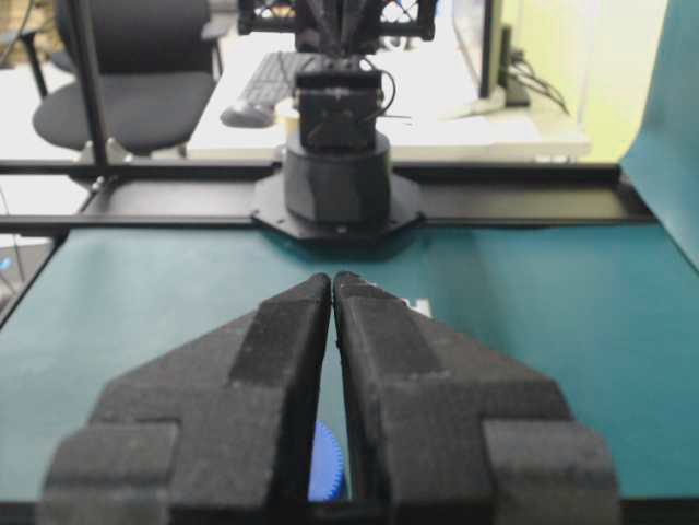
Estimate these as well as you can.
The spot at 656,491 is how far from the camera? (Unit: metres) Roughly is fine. 0.5 m
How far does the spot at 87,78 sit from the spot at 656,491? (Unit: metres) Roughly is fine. 0.8 m
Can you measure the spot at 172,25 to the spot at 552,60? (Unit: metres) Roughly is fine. 1.2 m
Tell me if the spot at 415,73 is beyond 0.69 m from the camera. Yes
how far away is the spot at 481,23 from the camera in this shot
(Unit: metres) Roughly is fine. 1.2 m
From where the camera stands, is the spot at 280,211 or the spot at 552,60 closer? The spot at 280,211
